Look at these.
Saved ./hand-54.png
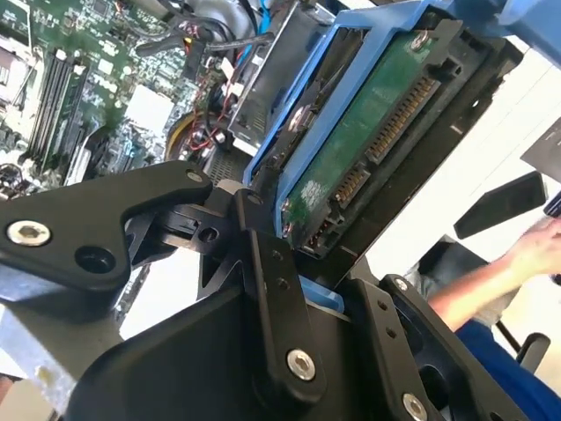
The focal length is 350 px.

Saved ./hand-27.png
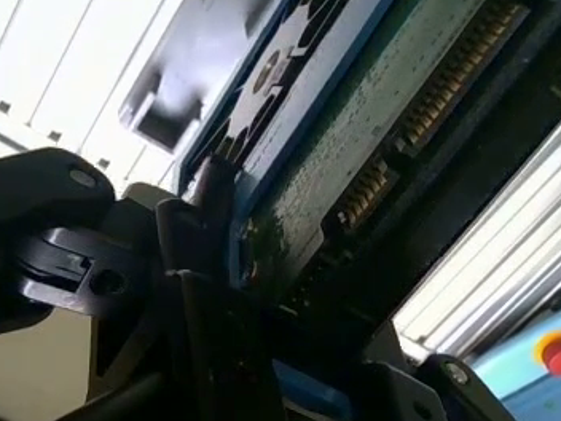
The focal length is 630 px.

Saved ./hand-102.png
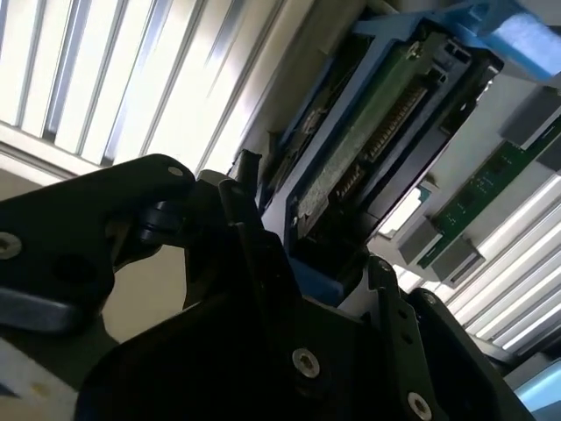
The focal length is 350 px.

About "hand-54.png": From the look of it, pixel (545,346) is 100.9 centimetres from the camera.
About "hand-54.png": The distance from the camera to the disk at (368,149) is 9.6 centimetres.
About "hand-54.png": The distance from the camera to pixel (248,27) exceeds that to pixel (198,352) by 32.2 centimetres.
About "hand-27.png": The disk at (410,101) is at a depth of 9.6 centimetres.
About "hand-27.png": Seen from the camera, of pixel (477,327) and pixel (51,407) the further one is pixel (51,407).
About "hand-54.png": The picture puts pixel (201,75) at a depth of 39.7 centimetres.
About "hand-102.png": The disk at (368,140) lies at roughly 9.3 centimetres from the camera.
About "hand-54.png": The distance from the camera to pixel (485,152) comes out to 47.9 centimetres.
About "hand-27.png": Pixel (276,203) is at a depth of 12.1 centimetres.
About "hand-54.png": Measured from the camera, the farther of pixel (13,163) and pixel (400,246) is pixel (400,246).
